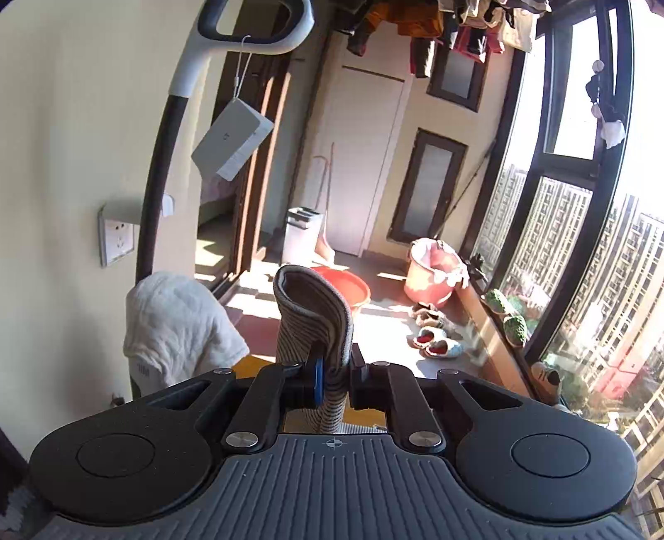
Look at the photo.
So how far away from us is the white cloth at pixel (179, 324) in this picture? 0.38 m
I'd like the distance from the camera to the spot at (360, 77). 2.05 m
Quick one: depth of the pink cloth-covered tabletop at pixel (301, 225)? can't see any pink cloth-covered tabletop
How far is the spot at (469, 137) from me, looking through this camera? 2.16 m
